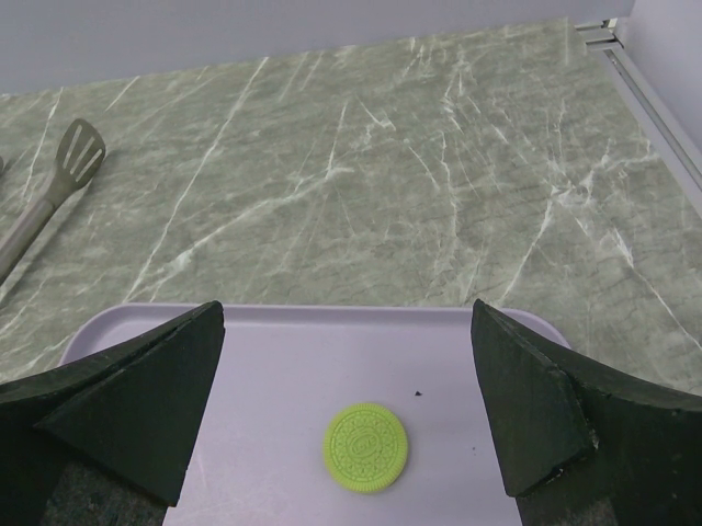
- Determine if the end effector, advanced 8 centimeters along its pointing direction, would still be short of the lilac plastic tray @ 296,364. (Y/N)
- N
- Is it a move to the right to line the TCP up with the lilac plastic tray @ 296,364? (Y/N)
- N
